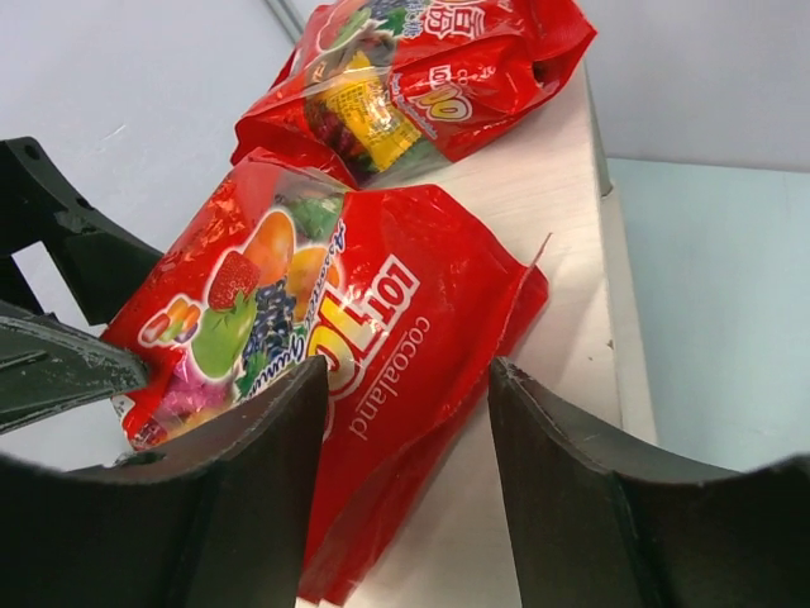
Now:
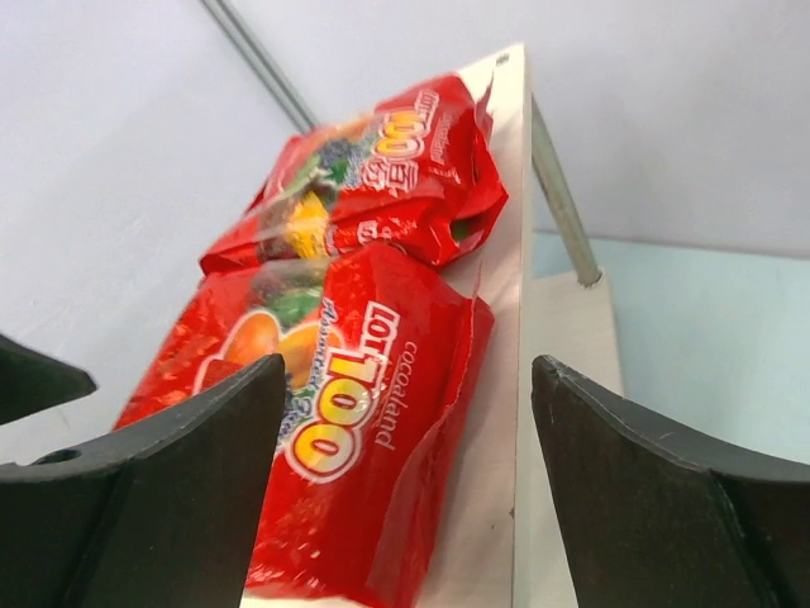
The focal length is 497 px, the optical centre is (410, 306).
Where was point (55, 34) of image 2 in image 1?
out of view
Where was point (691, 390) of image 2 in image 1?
[698, 299]
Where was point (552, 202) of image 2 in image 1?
hidden
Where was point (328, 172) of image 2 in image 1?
[383, 21]
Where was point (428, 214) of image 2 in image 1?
[506, 56]
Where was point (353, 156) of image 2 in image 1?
[410, 4]
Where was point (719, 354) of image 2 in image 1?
[726, 264]
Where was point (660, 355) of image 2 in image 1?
[667, 267]
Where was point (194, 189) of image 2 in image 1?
[179, 97]
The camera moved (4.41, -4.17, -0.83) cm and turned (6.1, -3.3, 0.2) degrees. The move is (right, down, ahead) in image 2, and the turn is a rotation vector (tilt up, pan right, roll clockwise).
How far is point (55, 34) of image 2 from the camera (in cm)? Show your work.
Same point in image 1: out of view, so can't triangulate
Depth by eye ≈ 63.0 cm
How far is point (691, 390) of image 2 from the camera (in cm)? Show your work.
Same point in image 1: (698, 299)
Lens distortion: small
Without the rotation = (698, 299) rotated by (-6.1, 3.3, -0.2) degrees = (739, 352)
Parallax in x = 739 - 691 = 48 px
Pixels from centre = 739 - 410 = 329 px
Depth = (focal length · move right - pixels from centre · move ahead) / parallax = (497 · 4.41 - 329 · (-0.83)) / 48 = (2191.77 - (-273.07)) / 48 = 2464.84 / 48 = 51.4 cm
